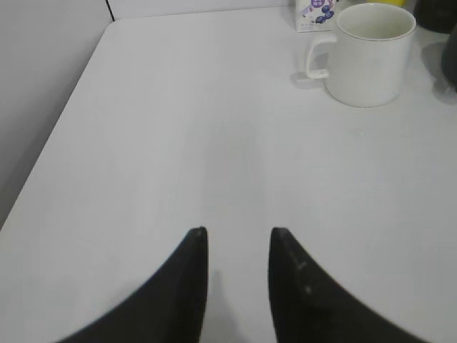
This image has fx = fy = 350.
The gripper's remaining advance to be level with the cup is 27.3 cm.
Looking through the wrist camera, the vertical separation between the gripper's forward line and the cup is 4.4 cm up.
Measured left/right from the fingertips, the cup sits 13.7 cm right.
